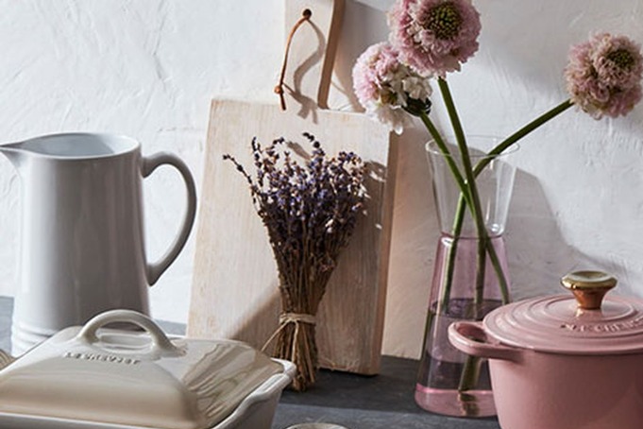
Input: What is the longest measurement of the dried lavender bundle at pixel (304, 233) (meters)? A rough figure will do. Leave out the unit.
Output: 0.3
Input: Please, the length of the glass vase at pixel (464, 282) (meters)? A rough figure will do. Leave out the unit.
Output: 0.3
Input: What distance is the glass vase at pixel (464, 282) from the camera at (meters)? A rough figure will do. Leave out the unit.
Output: 2.4
